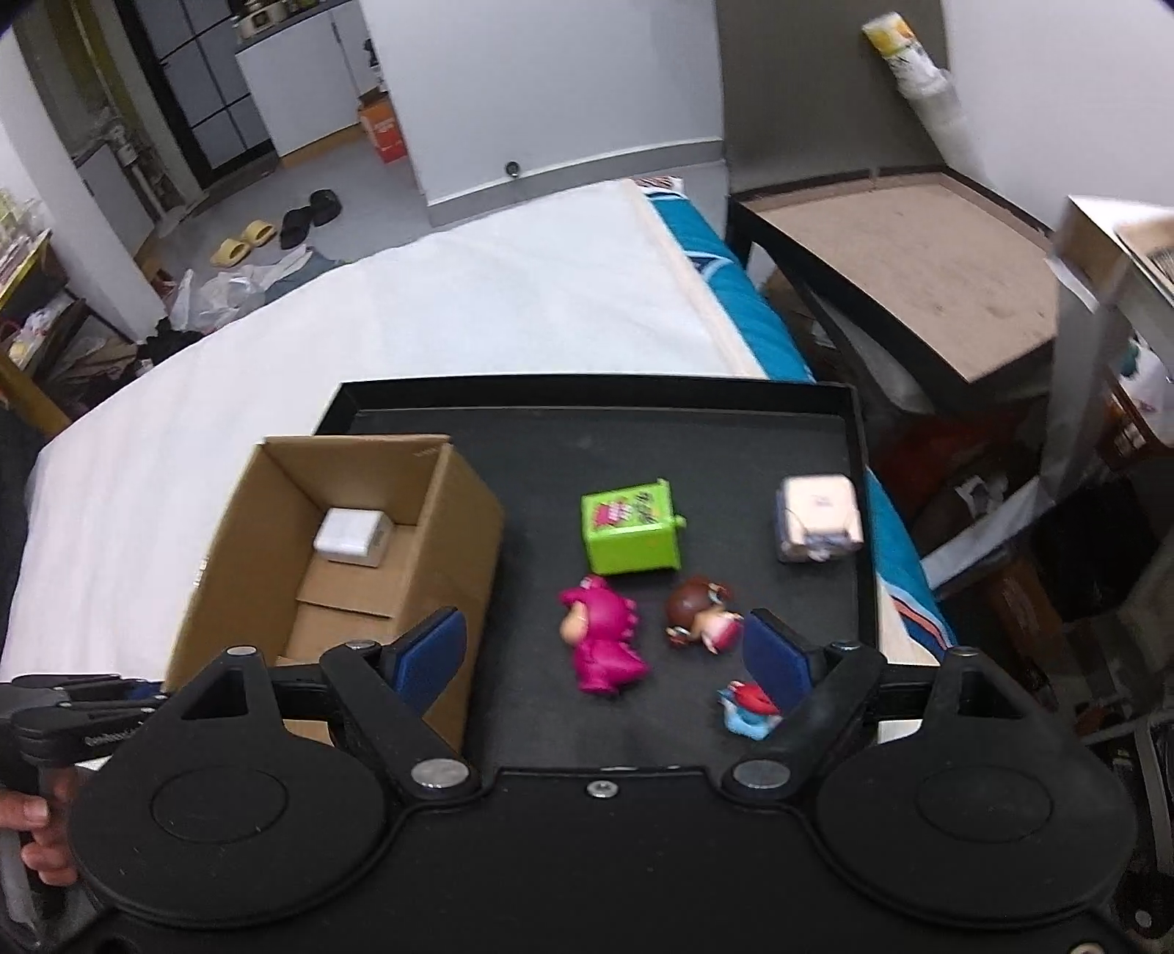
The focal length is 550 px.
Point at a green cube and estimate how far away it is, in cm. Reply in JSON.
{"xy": [632, 525], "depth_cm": 30.6}
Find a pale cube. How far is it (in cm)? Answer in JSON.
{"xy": [817, 517], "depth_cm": 29.5}
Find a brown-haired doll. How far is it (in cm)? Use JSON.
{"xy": [700, 616], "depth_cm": 29.5}
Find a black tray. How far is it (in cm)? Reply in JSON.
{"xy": [734, 442], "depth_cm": 38.1}
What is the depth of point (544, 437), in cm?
40.8
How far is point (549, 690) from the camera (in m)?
0.309
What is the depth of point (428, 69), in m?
1.075
